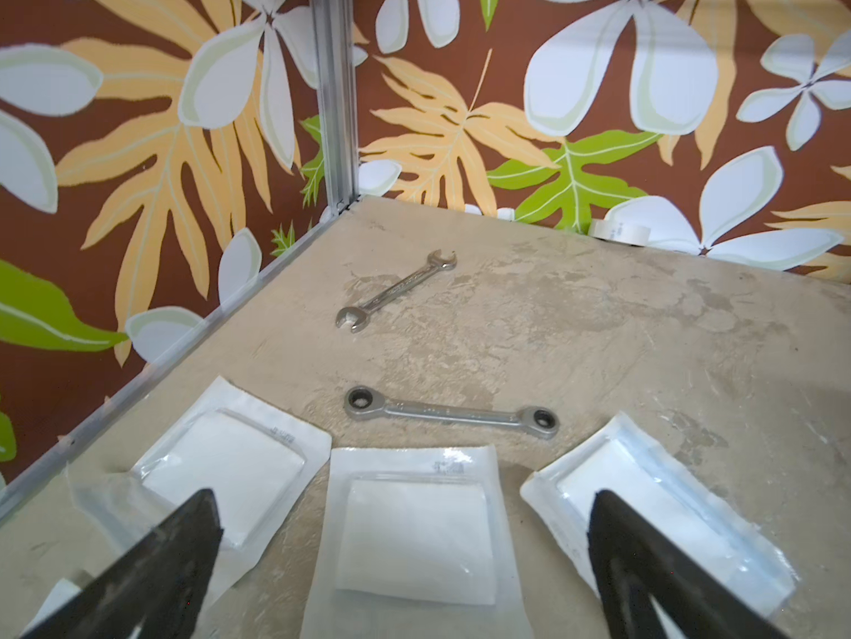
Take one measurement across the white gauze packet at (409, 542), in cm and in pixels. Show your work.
True span ≈ 9.5 cm
Opposite edges: (320, 542), (511, 542)
Apparent span = 511 - 320 = 191 px
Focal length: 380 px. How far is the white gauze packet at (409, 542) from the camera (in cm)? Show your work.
Depth = focal length × true span / apparent span = 380 × 9.5 / 191 = 18.9 cm
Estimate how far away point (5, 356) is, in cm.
23.3
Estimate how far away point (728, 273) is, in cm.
39.0
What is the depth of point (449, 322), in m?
0.32
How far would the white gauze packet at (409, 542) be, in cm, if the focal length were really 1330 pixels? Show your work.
Depth = focal length × true span / apparent span = 1330 × 9.5 / 191 = 66.2 cm
